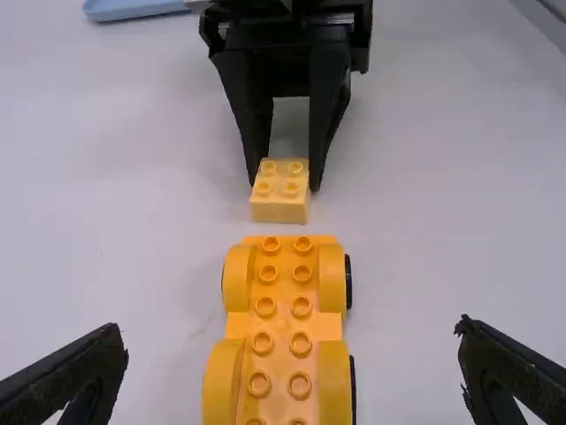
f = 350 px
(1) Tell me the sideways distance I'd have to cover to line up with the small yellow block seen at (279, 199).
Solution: Left: 0.7 cm.
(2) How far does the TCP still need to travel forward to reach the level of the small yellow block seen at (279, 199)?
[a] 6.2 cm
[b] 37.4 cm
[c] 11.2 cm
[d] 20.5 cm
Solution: c
